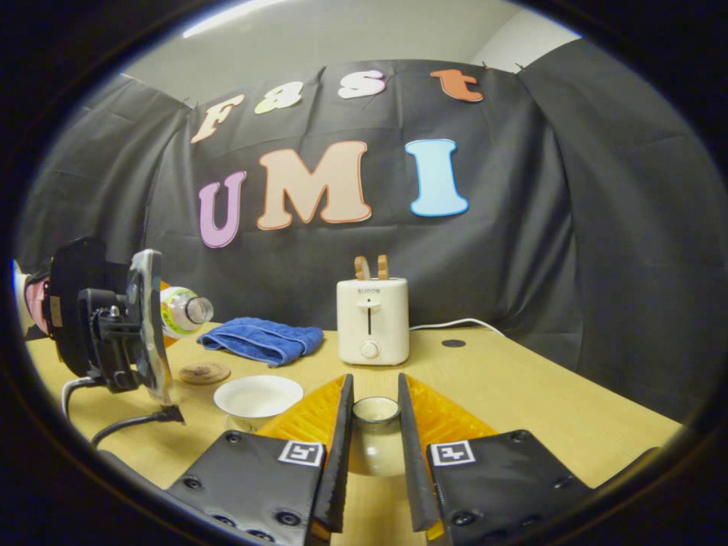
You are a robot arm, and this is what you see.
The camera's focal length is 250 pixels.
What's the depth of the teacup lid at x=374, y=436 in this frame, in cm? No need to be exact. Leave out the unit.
10
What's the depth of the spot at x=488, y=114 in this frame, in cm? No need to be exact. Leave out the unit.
66
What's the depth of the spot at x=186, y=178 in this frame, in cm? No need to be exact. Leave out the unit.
89
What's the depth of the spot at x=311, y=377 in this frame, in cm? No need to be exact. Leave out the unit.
39
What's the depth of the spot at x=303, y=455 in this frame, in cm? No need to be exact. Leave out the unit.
6
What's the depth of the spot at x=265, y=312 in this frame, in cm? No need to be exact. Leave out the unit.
84
